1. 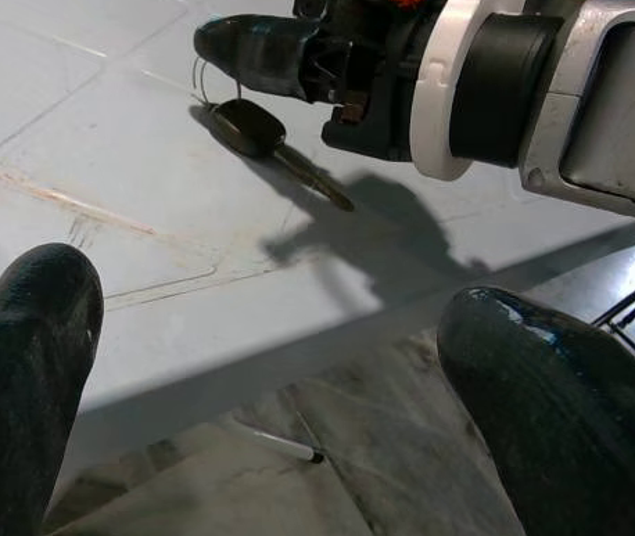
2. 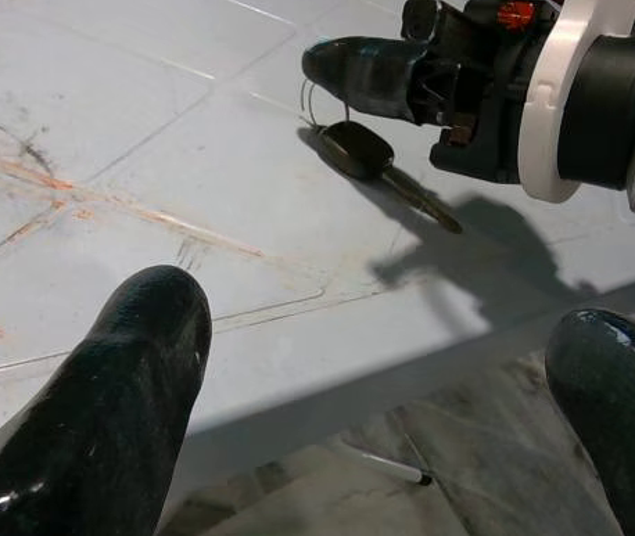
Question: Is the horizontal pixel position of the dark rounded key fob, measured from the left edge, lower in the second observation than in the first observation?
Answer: no

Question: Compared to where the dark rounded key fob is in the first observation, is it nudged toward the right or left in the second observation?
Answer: right

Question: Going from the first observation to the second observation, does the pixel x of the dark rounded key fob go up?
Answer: yes

